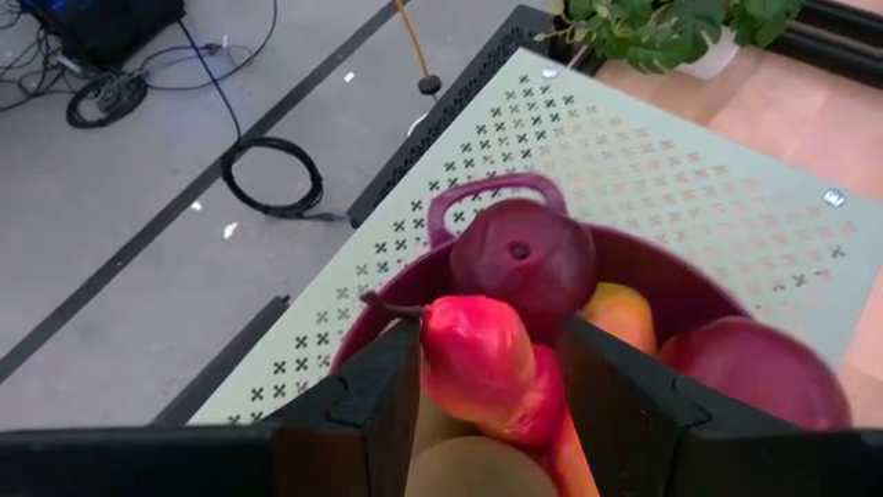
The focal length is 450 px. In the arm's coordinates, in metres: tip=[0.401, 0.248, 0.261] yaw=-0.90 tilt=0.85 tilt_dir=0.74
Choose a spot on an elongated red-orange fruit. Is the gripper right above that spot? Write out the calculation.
Elongated red-orange fruit: at (480, 362)
Spot straight below the gripper: (486, 331)
Gap right in the picture ~ -0.002 m
Gap up in the picture ~ -0.009 m
Picture right, in the arm's axes = (cos(yaw), sin(yaw)) = (cos(-0.90), sin(-0.90)) = (0.622, -0.783)
Picture up, in the arm's axes = (-sin(yaw), cos(yaw)) = (0.783, 0.622)
Move = gap right * picture right + gap up * picture up = -0.002 * (0.622, -0.783) + (-0.009) * (0.783, 0.622) = (-0.008, -0.004) m
New position = tip + move = (0.401, 0.248) + (-0.008, -0.004) = (0.393, 0.244) m
Distance to move = sqrt((-0.008)**2 + (-0.004)**2) = 0.009 m
Lined up (within 0.02 m)? 0.009 < 0.02, so yes
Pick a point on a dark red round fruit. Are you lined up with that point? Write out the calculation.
Dark red round fruit: at (524, 262)
Spot straight below the gripper: (486, 331)
Gap right in the picture ~ 0.011 m
Gap up in the picture ~ 0.021 m
Picture right, in the arm's axes = (cos(yaw), sin(yaw)) = (cos(-0.90), sin(-0.90)) = (0.622, -0.783)
Picture up, in the arm's axes = (-sin(yaw), cos(yaw)) = (0.783, 0.622)
Move = gap right * picture right + gap up * picture up = 0.011 * (0.622, -0.783) + 0.021 * (0.783, 0.622) = (0.023, 0.004) m
New position = tip + move = (0.401, 0.248) + (0.023, 0.004) = (0.424, 0.252) m
Distance to move = sqrt(0.023**2 + 0.004**2) = 0.023 m
Lined up (within 0.02 m)? 0.023 >= 0.02, so no
